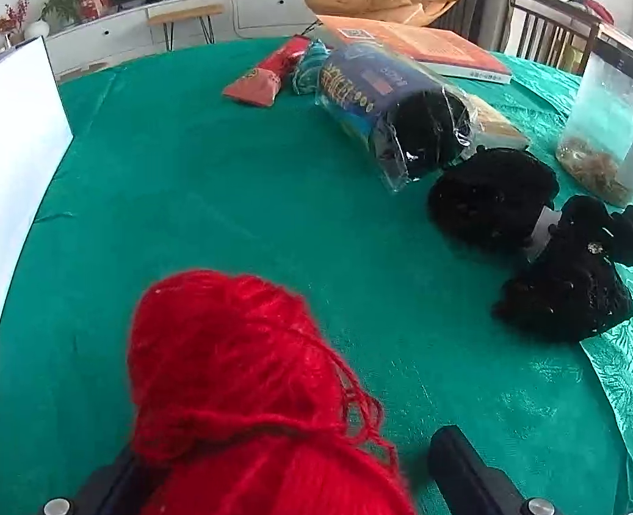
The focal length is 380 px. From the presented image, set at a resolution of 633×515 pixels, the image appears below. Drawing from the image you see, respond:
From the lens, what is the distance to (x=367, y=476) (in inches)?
2.65

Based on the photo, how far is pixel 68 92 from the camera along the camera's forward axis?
1.156 ft

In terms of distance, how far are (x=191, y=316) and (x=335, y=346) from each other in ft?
0.215

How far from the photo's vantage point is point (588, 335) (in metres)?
0.133

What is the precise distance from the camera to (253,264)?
161 mm

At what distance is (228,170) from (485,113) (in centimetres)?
18.3

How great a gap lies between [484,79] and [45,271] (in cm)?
45.5

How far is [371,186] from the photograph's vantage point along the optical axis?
0.205 m

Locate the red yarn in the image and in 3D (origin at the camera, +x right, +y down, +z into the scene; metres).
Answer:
[267, 483], at (-0.009, 0.042, 0.061)

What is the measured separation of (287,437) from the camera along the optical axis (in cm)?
7.1

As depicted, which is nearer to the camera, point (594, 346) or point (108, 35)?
point (594, 346)

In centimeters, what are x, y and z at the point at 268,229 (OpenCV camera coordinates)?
(-2.3, -1.3, 17.7)

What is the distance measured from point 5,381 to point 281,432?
0.435ft

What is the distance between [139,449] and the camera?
0.075 m

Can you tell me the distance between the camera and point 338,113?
0.746 ft

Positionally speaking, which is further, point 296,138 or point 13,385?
point 296,138

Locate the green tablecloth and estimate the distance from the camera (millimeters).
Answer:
(231, 202), 191 millimeters

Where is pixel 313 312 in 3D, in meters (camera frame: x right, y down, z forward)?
(-0.001, 0.021, 0.145)

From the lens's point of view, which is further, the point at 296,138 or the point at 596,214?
the point at 296,138
